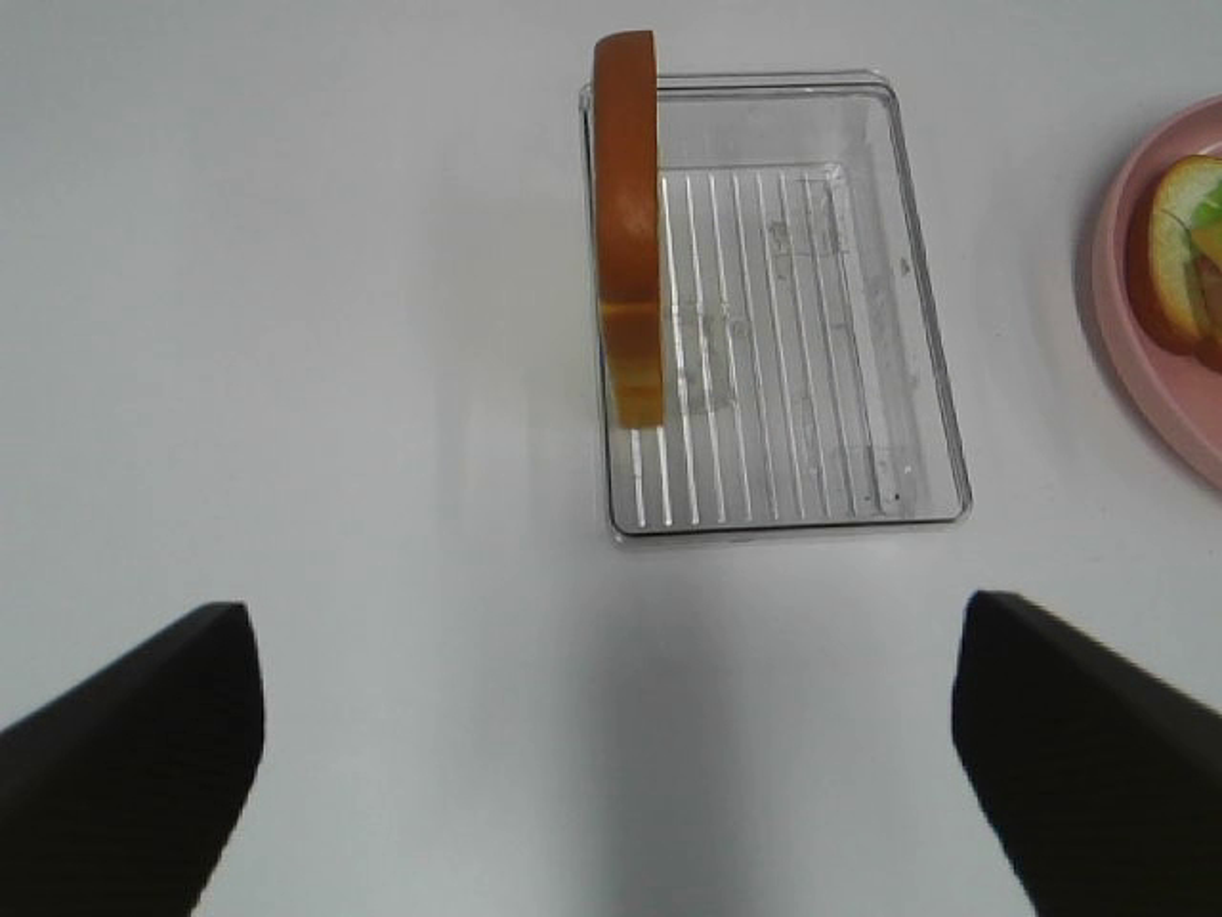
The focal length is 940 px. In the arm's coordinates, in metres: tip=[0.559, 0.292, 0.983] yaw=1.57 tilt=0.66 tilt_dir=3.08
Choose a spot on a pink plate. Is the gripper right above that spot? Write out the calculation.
Pink plate: pixel (1177, 392)
Spot straight below the gripper: (558, 687)
Offset right in the image ≈ 0.262 m
Offset up in the image ≈ 0.126 m
Image right, in the arm's axes = (cos(yaw), sin(yaw)) = (cos(1.57), sin(1.57)) = (0.001, 1.000)
Image up, in the arm's axes = (-sin(yaw), cos(yaw)) = (-1.000, 0.001)
Move = offset right · image right + offset up · image up = 0.262 · (0.001, 1.000) + 0.126 · (-1.000, 0.001) = (-0.126, 0.262) m
Goal = tip + move = (0.559, 0.292) + (-0.126, 0.262) = (0.433, 0.554) m
Distance to move = √((-0.126)² + 0.262²) = 0.291 m
Lined up (within 0.02 m)? 0.291 ≥ 0.02, so no
